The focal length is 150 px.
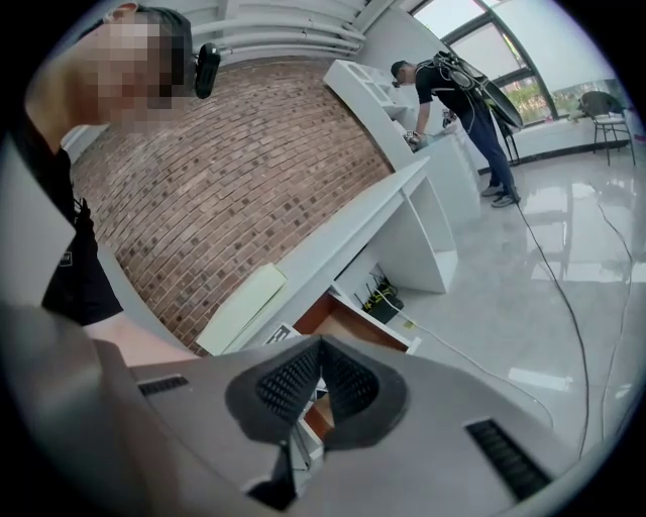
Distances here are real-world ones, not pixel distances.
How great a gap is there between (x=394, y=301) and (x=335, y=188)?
3.063ft

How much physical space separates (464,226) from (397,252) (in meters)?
0.888

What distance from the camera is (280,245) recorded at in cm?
89.7

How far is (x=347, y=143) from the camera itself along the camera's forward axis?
1140 millimetres

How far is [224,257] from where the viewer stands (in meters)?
0.754

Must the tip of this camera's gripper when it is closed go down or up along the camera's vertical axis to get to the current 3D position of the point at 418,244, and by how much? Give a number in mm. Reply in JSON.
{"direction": "up", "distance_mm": 128}

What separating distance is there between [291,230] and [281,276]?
63.9cm

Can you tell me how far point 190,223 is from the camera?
2.182ft

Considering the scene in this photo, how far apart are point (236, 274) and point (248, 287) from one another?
0.581 m

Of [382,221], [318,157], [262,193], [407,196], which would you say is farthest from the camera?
[318,157]

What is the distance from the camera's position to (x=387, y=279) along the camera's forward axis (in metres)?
1.175

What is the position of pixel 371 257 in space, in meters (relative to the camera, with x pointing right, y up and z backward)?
(0.346, 0.007, -1.081)

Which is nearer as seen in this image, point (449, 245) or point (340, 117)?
point (449, 245)

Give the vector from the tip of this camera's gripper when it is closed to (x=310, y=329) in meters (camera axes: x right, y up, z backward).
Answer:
(-0.041, -0.190, -0.386)

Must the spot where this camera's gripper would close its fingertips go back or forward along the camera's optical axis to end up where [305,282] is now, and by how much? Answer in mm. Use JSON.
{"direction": "forward", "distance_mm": 224}

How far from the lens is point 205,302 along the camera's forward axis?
2.294 feet

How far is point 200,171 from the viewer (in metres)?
0.672

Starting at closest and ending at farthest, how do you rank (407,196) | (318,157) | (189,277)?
(407,196) < (189,277) < (318,157)

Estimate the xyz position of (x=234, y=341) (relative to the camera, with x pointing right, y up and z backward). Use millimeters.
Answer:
(-196, -181, -279)

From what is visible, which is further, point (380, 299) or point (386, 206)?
point (380, 299)

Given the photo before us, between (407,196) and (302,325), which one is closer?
(302,325)

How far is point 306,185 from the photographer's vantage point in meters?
0.973

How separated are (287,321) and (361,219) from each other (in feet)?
1.112

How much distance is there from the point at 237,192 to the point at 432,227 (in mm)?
1280

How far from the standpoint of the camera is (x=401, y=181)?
1.820ft

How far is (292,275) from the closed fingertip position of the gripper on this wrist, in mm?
317

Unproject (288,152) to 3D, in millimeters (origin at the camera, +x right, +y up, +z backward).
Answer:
(-250, 731, -911)
